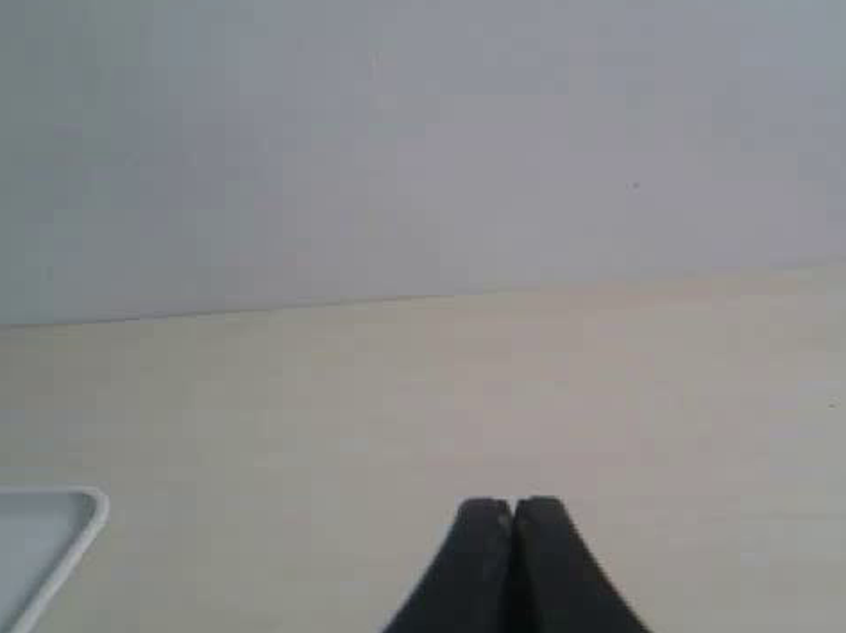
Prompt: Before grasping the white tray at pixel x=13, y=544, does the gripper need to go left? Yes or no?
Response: Yes

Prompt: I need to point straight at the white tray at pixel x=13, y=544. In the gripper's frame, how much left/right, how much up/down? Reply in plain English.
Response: To line the gripper up with the white tray at pixel x=13, y=544 in its own frame, it should move 249 mm left and 195 mm down.

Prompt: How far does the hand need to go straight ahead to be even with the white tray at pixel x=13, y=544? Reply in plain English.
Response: The approach-axis offset between the TCP and the white tray at pixel x=13, y=544 is 288 mm.

